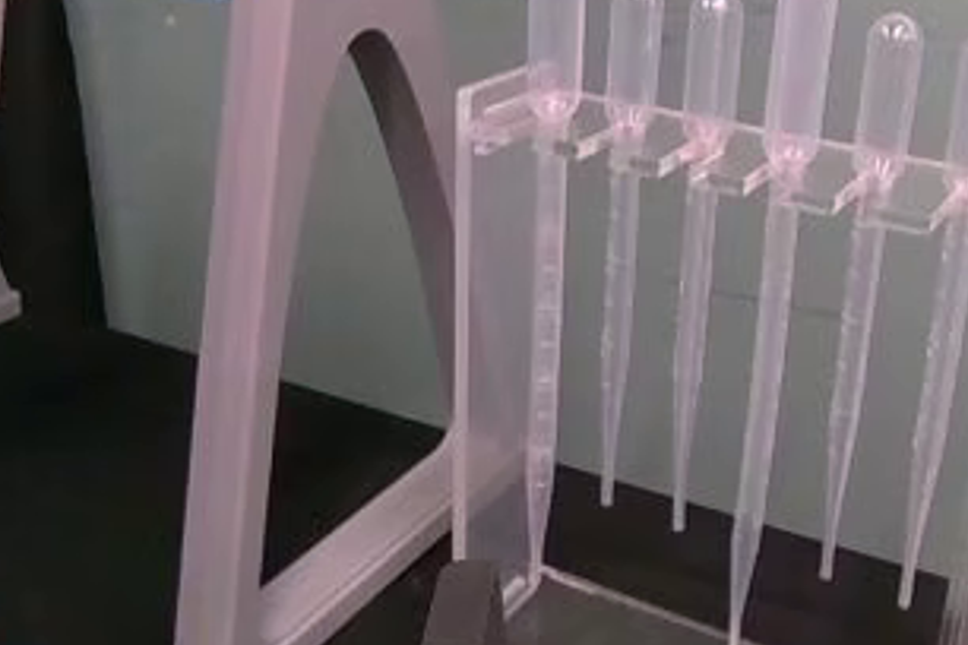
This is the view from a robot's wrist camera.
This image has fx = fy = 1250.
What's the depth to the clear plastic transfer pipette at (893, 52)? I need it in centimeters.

29.4 centimetres

